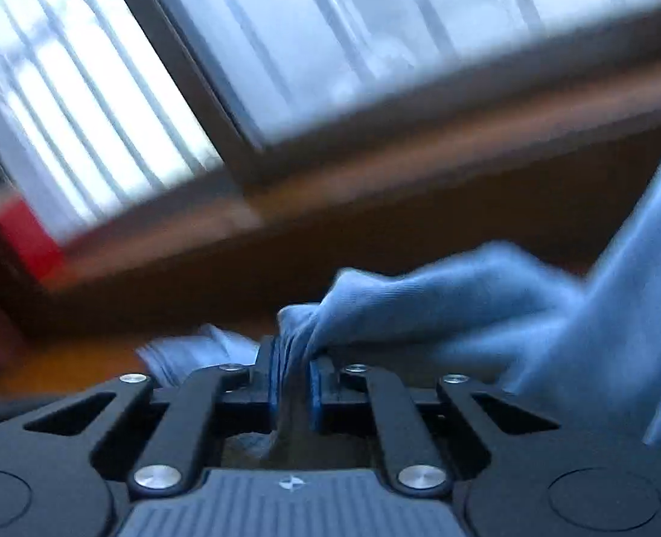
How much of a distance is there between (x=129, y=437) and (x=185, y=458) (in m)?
0.02

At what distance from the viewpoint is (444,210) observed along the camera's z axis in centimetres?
38.3

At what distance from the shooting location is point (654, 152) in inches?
11.09

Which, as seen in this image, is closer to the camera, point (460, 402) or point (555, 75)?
point (460, 402)

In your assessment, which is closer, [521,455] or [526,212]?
[521,455]

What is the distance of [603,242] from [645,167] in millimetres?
78

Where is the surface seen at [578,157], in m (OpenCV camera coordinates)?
(0.198, -0.083, 0.309)

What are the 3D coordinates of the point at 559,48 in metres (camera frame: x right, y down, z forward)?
(0.222, -0.202, 0.350)

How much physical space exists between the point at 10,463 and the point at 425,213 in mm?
374

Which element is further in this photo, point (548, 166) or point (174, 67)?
point (174, 67)

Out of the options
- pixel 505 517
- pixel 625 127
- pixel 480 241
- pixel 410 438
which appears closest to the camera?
pixel 505 517

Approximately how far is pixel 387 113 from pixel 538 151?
0.17 meters

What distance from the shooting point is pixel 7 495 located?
4.4cm

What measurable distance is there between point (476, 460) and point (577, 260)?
0.35m

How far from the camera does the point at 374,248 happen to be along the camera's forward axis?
0.43 m

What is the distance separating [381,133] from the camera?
456 millimetres

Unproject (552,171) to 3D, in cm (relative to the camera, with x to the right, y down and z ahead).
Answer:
(18.0, -7.5, 32.6)

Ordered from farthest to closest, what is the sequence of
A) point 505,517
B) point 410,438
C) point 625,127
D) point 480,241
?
1. point 480,241
2. point 625,127
3. point 410,438
4. point 505,517

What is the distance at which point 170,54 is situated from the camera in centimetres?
44.1

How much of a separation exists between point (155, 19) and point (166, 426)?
0.49 meters

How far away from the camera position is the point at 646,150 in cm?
28.4

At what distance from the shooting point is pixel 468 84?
40.0cm

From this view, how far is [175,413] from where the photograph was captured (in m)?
0.07
